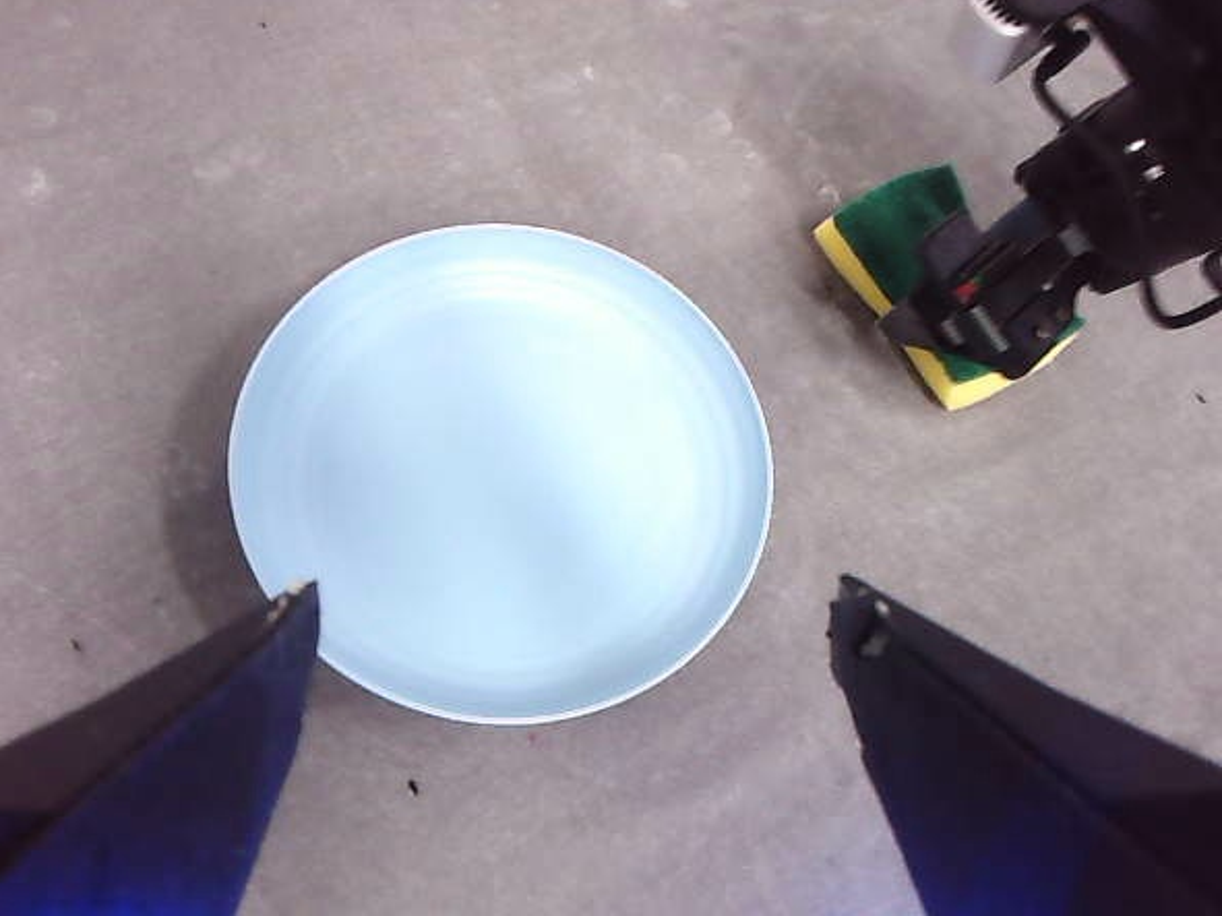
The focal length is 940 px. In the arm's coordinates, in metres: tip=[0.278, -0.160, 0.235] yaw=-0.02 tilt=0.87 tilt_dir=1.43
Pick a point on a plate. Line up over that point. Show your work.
Plate: at (501, 470)
Where the gripper would land: (493, 828)
Error right in the image: about -0.003 m
Error up in the image: about 0.128 m
Image right, in the arm's axes = (cos(yaw), sin(yaw)) = (cos(-0.02), sin(-0.02)) = (1.000, -0.020)
Image up, in the arm's axes = (-sin(yaw), cos(yaw)) = (0.020, 1.000)
Move = error right * image right + error up * image up = -0.003 * (1.000, -0.020) + 0.128 * (0.020, 1.000) = (0.000, 0.128) m
New position = tip + move = (0.278, -0.160) + (0.000, 0.128) = (0.278, -0.032) m
Length of the move = sqrt(0.000^2 + 0.128^2) = 0.128 m
Lined up before moving (within 0.02 m)? 0.128 >= 0.02, so no
